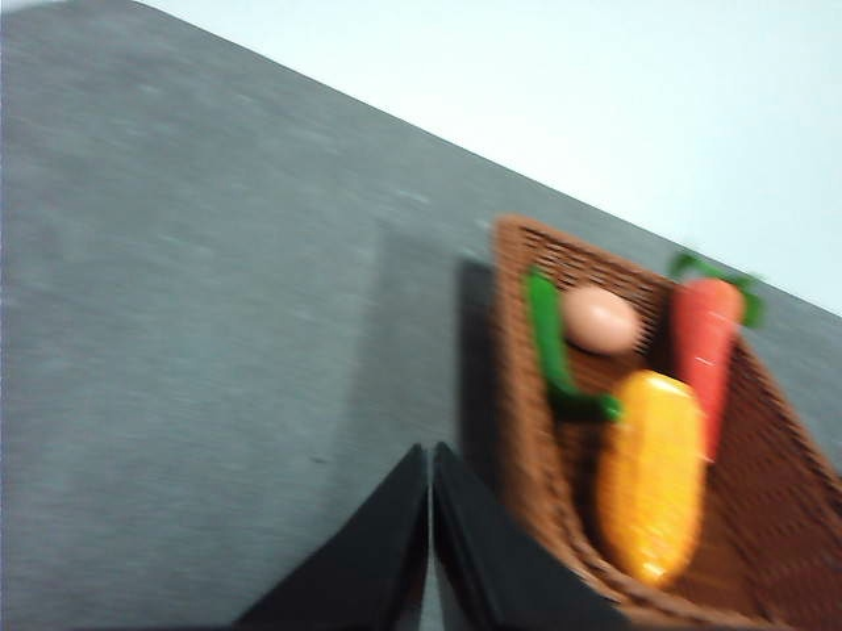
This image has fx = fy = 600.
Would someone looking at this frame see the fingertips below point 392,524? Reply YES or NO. NO
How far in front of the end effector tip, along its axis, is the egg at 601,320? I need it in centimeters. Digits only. 26.4
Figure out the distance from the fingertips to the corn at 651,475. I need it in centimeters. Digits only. 17.5
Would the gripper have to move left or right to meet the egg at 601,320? right
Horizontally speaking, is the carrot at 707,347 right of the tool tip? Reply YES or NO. YES
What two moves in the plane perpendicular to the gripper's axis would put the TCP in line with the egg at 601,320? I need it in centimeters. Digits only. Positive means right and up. 11.2, -7.0
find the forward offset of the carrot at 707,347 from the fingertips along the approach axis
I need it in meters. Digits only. 0.252
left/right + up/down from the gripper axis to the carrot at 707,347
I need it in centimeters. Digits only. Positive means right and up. 17.8, -8.4
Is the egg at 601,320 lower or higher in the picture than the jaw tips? higher
